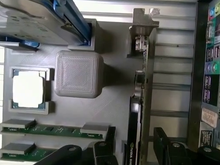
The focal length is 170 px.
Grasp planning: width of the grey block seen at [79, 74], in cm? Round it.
about 3cm

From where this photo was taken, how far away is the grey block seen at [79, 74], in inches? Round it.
about 4in

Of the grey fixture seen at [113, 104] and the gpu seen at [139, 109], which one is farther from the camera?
the grey fixture

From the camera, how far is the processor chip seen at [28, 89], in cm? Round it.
about 23cm

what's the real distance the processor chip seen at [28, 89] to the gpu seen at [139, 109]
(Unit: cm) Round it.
about 16cm

